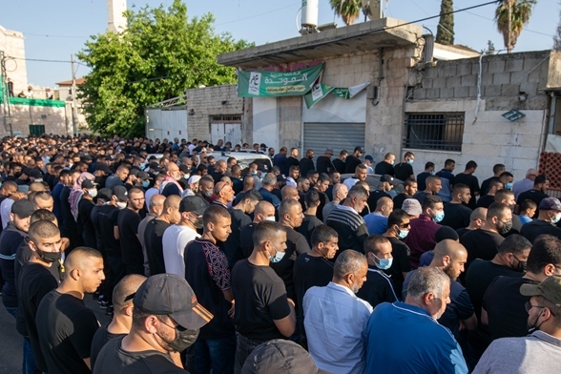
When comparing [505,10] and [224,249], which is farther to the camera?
[505,10]

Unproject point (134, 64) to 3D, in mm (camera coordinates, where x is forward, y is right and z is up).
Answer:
(26879, -8286, 6905)

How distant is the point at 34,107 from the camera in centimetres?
4464

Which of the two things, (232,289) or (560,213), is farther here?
(560,213)

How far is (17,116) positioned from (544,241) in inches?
1903

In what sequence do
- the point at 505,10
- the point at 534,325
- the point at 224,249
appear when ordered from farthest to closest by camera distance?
the point at 505,10 > the point at 224,249 > the point at 534,325

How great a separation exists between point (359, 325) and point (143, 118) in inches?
1054

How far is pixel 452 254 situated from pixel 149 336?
2.45m

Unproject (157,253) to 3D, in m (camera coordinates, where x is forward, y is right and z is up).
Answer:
(5.17, -1.37, -0.75)

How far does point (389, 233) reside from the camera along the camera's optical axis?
4.83 m

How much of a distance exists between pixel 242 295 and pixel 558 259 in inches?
91.1

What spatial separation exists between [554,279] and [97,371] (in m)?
2.35

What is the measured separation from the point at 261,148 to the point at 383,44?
552cm

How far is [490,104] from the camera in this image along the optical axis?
11.4m

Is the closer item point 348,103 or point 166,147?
point 348,103

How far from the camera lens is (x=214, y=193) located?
632cm

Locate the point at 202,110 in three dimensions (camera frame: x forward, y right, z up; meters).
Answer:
(22.57, -3.72, 3.66)

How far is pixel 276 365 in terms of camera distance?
5.38 feet

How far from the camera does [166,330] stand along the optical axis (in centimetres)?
216

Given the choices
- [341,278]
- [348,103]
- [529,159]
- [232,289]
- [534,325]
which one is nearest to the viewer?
[534,325]

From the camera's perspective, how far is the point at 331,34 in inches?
550

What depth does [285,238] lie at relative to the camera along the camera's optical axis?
4.03 metres

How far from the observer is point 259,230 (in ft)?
12.3
